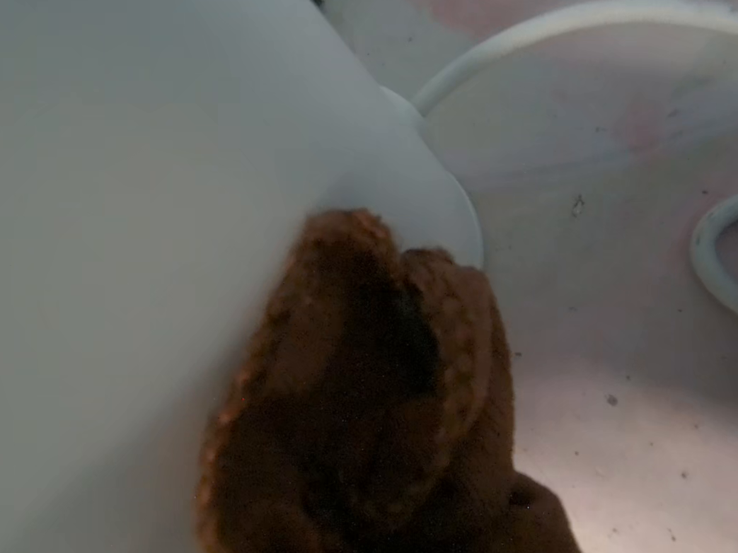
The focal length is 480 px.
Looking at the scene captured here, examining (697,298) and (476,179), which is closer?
(697,298)

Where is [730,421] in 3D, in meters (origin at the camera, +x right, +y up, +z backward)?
(0.108, -0.040, -0.161)

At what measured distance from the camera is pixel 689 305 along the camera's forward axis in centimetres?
16.8

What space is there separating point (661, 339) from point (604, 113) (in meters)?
0.077

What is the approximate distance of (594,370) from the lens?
0.175m

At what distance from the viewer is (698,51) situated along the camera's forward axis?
0.575 ft

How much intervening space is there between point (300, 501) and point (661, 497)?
5.47 inches

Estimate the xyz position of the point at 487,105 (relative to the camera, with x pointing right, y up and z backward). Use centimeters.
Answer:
(4.7, 6.5, -19.8)

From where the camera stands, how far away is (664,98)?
6.98 inches

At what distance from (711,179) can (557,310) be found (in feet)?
0.204

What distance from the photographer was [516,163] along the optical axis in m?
0.192

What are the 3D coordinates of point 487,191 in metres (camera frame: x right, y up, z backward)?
(0.046, 0.032, -0.194)

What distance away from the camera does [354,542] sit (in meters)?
0.076

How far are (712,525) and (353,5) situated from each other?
0.231 meters

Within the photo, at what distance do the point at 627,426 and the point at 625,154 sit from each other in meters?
0.087

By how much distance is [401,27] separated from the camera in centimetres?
21.6

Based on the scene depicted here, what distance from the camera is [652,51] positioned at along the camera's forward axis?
180 mm

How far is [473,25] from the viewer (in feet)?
0.671

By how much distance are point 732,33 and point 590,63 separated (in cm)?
4.2
